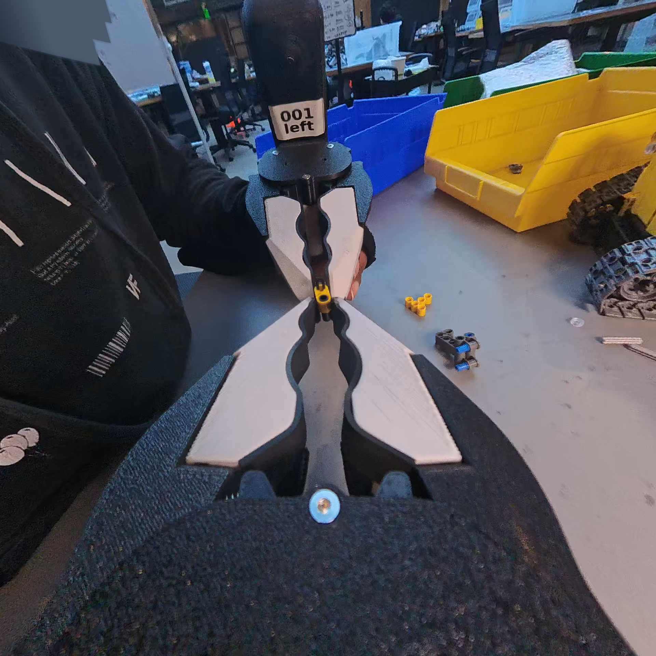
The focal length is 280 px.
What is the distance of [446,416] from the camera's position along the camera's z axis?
0.074 metres

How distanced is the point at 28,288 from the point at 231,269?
0.213 meters

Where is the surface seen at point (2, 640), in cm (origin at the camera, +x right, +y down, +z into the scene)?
(-16.7, 16.1, 14.1)

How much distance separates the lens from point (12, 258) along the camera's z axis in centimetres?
15.4

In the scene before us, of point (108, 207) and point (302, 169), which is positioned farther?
point (108, 207)

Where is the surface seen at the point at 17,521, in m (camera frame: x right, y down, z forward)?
(-0.181, 0.113, 0.161)

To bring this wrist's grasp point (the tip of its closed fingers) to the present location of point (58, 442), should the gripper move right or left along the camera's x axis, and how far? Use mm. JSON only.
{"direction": "left", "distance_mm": 166}

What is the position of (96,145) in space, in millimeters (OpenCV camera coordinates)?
(-211, -167, 251)

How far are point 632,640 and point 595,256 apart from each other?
0.979 ft

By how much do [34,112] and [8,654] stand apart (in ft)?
1.071

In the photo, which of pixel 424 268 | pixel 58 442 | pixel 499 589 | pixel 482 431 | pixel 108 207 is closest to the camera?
pixel 499 589

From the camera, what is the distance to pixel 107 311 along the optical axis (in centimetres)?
20.1

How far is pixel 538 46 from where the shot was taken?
100.80 inches

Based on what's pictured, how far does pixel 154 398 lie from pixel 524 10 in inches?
181.30

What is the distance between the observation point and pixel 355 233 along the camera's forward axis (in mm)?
175

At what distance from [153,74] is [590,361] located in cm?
311.5

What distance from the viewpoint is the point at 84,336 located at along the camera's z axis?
7.25 inches

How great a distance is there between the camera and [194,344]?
280mm

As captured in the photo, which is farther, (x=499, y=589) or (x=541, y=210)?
(x=541, y=210)

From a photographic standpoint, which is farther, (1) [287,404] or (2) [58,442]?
(2) [58,442]

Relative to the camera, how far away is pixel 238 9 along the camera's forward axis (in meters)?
4.705

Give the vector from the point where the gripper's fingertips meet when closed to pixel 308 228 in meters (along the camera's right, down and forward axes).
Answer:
(-0.016, -0.065, 0.068)

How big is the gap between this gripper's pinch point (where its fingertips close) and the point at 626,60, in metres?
0.771

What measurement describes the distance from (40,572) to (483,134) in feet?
2.157

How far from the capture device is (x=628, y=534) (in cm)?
13.3

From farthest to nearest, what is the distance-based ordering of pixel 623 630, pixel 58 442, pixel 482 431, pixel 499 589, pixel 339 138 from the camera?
pixel 339 138, pixel 58 442, pixel 623 630, pixel 482 431, pixel 499 589

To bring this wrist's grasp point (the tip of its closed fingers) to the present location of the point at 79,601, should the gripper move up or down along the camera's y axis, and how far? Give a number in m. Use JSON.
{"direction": "down", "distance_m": 0.058}
